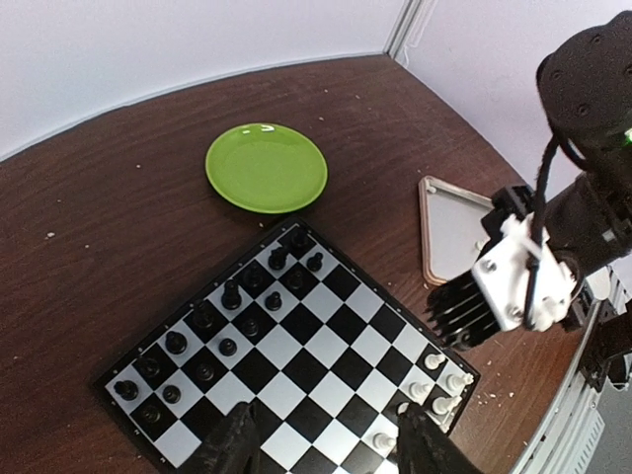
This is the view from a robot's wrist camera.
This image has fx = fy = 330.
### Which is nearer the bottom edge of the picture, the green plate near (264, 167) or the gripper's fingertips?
The gripper's fingertips

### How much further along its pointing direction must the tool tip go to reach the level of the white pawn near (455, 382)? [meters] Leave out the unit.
0.161

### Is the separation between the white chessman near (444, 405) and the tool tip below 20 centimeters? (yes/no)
No

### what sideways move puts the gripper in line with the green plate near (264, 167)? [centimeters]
left: 8.1

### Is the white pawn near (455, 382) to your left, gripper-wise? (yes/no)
No

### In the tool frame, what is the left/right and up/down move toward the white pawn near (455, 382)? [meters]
right: 0.133; down: 0.168

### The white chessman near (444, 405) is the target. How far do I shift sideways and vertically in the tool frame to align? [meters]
right: 0.118; down: 0.180

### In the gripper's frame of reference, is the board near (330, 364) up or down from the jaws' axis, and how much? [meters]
down: 0.133

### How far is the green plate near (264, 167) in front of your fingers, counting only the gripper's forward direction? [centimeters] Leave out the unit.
34.5

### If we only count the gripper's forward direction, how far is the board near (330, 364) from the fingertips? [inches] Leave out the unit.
6.3

